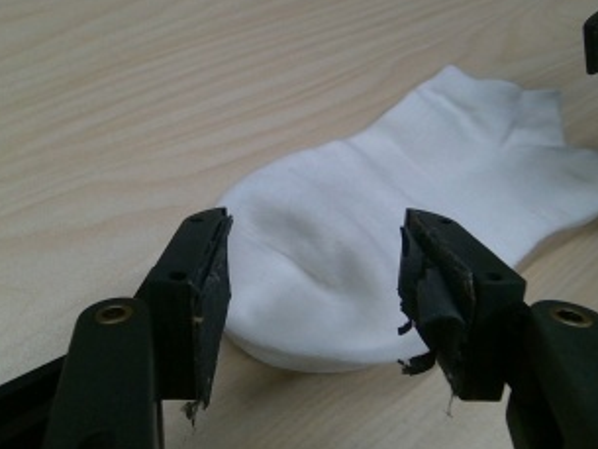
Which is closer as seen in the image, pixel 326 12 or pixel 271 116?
pixel 271 116

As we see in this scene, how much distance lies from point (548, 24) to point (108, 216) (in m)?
0.30

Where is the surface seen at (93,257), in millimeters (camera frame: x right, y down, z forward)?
(-68, 11, 137)

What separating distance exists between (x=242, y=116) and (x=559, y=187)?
5.44 inches

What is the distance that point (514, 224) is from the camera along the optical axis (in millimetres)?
170

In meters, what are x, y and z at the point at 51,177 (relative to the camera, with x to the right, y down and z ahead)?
(-0.090, -0.017, 0.150)

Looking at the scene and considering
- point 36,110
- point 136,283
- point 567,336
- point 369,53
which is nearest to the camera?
point 567,336

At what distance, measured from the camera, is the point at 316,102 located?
199 mm

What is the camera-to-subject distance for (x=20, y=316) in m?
0.12

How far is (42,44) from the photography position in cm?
18.6

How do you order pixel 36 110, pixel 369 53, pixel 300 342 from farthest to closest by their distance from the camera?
pixel 369 53, pixel 36 110, pixel 300 342

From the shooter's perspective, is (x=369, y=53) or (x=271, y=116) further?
(x=369, y=53)

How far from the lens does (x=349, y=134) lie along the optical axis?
192 millimetres

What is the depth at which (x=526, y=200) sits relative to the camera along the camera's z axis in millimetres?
177

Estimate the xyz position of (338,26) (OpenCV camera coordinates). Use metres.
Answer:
(0.022, -0.111, 0.238)

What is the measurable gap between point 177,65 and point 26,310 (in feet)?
0.41

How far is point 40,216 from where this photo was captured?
141 mm

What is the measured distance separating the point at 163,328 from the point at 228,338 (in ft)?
0.21

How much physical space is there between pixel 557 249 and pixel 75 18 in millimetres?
242

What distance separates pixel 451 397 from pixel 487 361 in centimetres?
7.5

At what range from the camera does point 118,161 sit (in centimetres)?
16.0

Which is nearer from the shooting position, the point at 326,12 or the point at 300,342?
the point at 300,342

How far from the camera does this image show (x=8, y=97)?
16.6 cm
